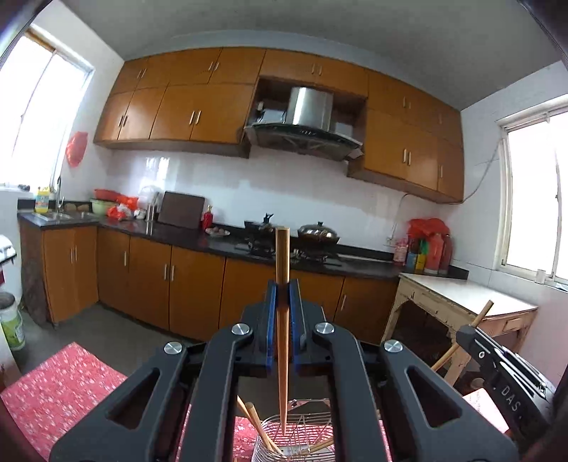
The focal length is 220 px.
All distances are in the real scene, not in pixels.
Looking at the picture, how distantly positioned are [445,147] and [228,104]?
6.315ft

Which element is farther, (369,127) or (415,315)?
(369,127)

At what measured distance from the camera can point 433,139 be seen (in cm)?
149.7

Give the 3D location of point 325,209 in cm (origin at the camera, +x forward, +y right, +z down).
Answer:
(189.5, 36.7, -19.0)

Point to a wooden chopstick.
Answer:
(282, 320)

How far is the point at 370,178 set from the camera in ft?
5.69

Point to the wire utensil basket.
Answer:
[295, 441]

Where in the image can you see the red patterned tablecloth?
[60, 384]

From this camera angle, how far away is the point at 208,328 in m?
1.36

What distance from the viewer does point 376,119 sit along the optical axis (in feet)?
4.85

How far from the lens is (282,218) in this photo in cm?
189.1

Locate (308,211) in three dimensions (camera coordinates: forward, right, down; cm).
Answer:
(189.2, 21.9, -17.0)

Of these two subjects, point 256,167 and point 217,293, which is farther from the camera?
point 256,167

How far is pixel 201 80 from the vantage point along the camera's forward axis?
1.43 m

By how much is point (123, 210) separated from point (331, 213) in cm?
192.1

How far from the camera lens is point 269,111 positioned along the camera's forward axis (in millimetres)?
1820

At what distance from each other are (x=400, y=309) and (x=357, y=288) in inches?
14.17

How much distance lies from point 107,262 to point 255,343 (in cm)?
186.9

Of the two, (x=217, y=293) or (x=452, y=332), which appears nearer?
(x=452, y=332)

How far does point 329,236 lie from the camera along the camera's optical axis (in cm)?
153.2
